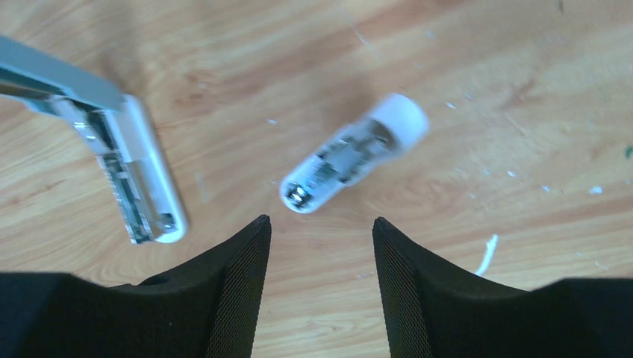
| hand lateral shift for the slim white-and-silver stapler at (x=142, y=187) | 0.12 metres to the left |
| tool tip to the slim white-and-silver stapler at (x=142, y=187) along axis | 0.05 metres |
